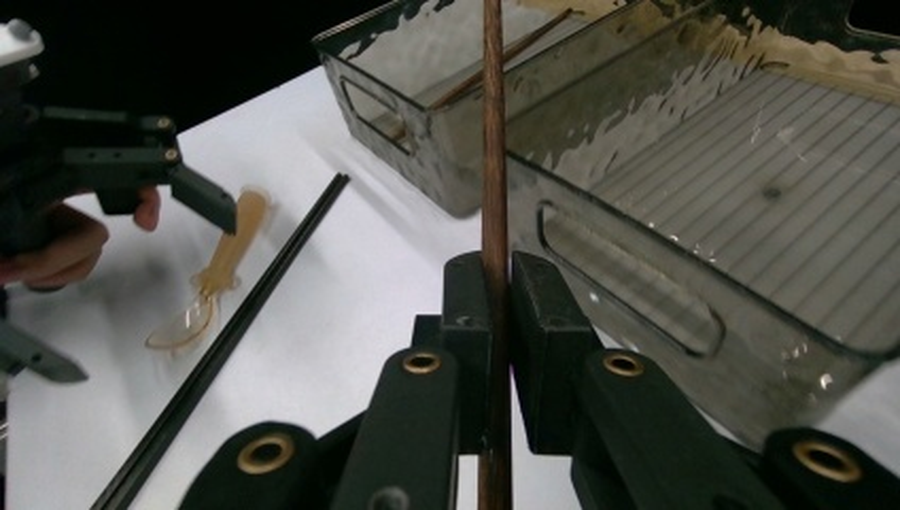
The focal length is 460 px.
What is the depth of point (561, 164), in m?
0.246
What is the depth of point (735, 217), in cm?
24.0
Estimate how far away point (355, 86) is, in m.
0.286
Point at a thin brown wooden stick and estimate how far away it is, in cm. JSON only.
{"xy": [495, 462], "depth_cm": 7.7}
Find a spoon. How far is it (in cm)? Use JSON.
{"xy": [183, 332], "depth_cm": 25.9}
